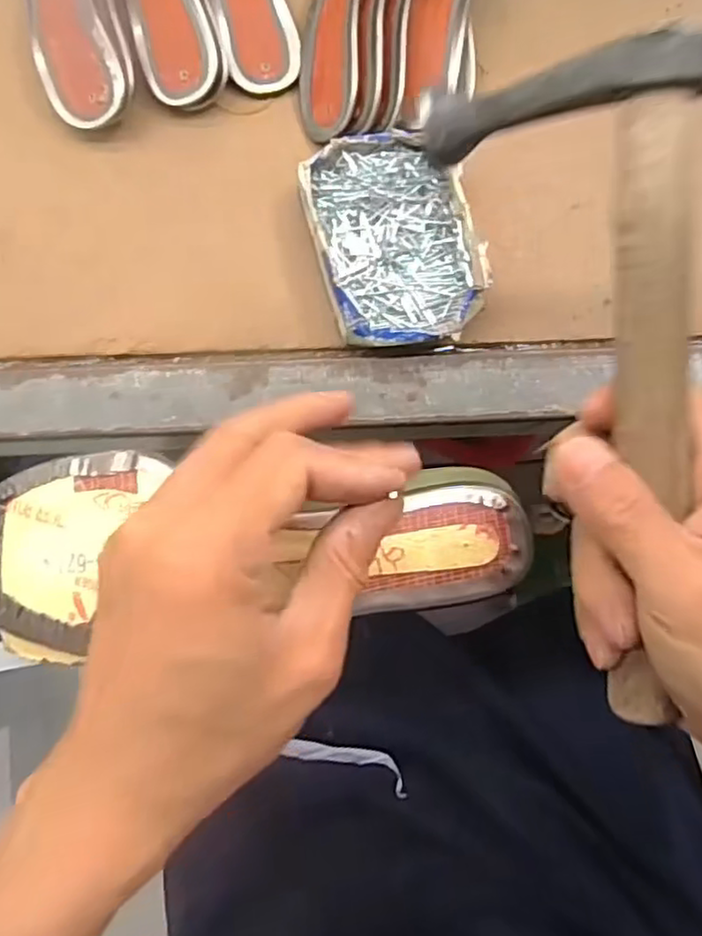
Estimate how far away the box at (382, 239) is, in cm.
37.0
